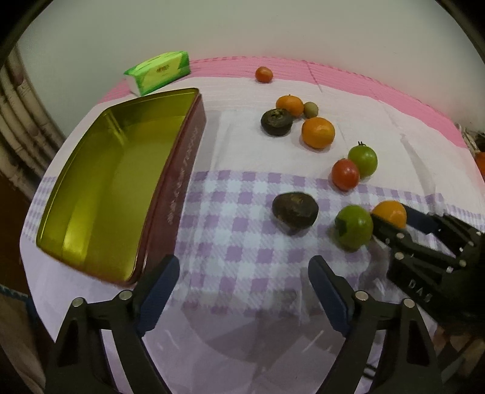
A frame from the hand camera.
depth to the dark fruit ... 14.1 centimetres
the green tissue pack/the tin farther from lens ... The green tissue pack
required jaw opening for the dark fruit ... 3.7 centimetres
